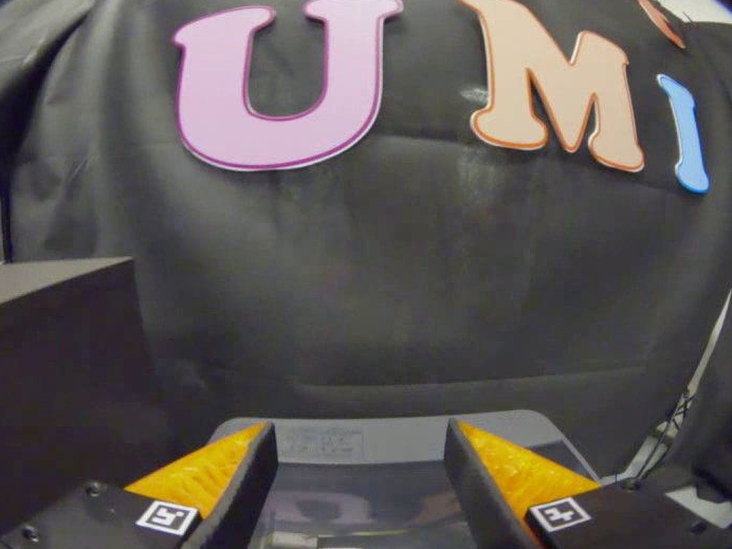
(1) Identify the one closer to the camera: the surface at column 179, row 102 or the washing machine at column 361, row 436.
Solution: washing machine at column 361, row 436
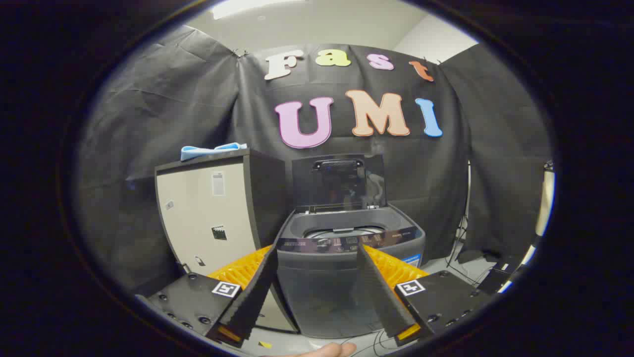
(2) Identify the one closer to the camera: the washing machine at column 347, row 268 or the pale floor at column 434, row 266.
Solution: washing machine
